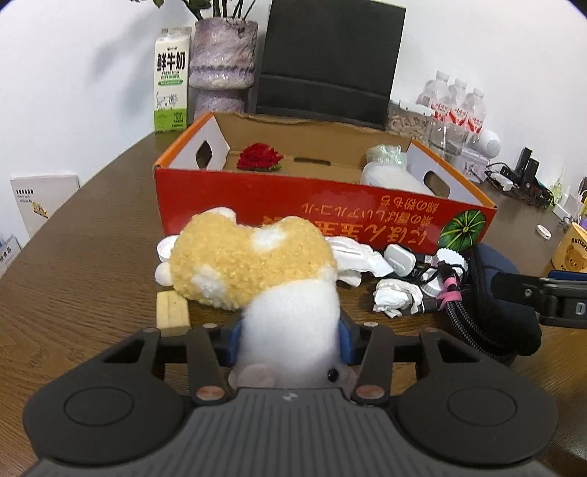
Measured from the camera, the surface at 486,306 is 15.7cm away.
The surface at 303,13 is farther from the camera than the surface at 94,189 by 7.6cm.
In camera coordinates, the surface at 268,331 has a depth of 11.7cm.
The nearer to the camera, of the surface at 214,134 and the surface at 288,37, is the surface at 214,134.
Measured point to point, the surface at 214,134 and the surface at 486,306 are 36.5cm apart.
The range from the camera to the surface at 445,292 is 19.6cm.
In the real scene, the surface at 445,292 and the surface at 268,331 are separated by 15.8cm, point to point.
